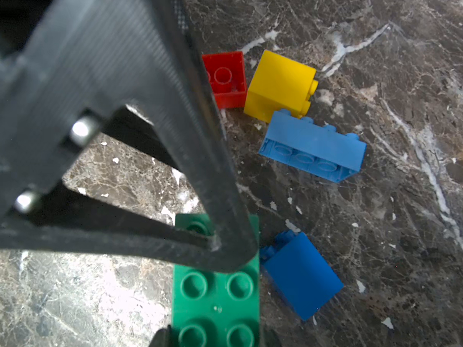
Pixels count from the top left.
Given the gripper's current pointing direction, how far ahead of the fingertips is the blue brick seen at (x=325, y=152)? In inches, please. Leave out the unit. Answer: 3.9
Given the gripper's current pointing direction, how far ahead of the fingertips is the yellow brick seen at (x=284, y=84)? In inches, please. Leave out the unit. Answer: 5.0
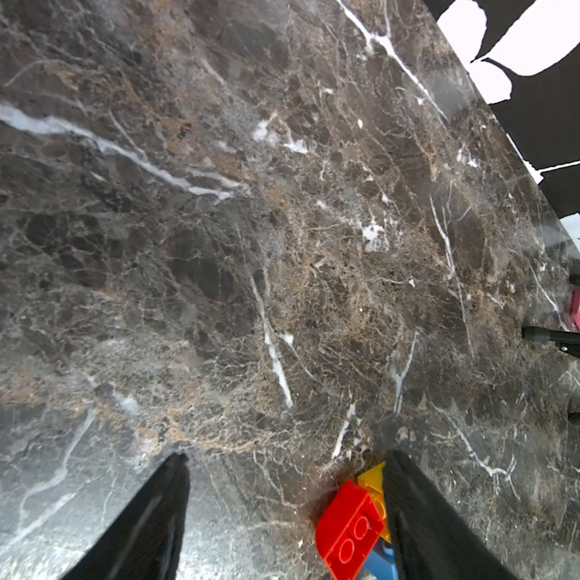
Given the gripper's current pointing direction, how far ahead of the fingertips is the small red plastic brick seen at (x=349, y=528)? In inches, please. Leave out the unit. Answer: 2.3
